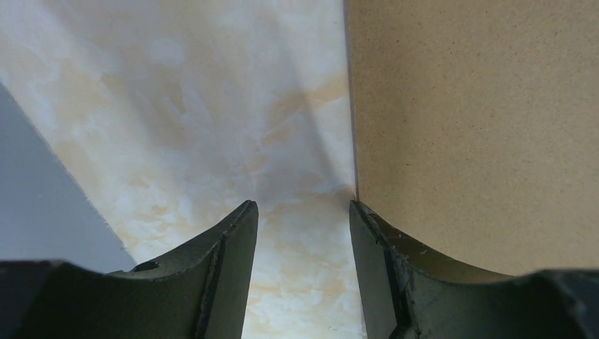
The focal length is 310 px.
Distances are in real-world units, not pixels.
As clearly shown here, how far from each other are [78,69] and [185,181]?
0.07 m

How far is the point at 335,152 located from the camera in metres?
0.14

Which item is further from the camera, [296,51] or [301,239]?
[301,239]

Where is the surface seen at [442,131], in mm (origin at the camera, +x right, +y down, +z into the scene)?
(58, -16, 129)

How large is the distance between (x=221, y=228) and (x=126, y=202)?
0.313ft

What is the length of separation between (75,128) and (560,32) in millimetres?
213

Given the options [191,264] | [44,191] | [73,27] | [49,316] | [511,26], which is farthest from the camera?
[44,191]

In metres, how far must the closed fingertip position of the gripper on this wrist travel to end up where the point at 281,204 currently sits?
0.01

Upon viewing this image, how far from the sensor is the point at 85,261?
0.655 ft

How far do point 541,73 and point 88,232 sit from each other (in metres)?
0.25

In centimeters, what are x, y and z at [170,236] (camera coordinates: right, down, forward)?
(-7.8, 3.9, 17.7)

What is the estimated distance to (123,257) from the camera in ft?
0.63

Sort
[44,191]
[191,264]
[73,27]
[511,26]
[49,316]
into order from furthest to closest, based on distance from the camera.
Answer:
[44,191] > [73,27] > [511,26] > [191,264] > [49,316]

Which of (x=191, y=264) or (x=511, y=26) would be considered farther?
(x=511, y=26)

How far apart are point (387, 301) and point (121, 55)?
0.14 meters

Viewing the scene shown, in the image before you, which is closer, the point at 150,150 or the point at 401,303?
the point at 401,303

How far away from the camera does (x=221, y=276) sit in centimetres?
8.8

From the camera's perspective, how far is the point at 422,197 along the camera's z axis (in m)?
0.14

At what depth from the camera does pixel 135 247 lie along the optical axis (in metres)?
0.18

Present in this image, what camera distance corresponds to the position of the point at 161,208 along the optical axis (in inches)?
6.62

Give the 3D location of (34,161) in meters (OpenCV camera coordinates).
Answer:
(-0.149, -0.004, 0.166)

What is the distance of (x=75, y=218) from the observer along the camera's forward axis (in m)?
0.18

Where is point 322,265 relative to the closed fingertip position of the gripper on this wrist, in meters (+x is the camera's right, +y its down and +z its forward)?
(0.010, 0.035, 0.022)

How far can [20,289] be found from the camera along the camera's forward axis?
0.03 meters

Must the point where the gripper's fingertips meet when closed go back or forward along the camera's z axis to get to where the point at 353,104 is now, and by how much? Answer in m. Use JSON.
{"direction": "back", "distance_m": 0.021}

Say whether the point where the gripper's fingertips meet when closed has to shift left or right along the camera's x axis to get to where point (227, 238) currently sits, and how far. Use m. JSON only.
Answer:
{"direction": "left", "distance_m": 0.024}

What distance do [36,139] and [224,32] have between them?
0.12 meters
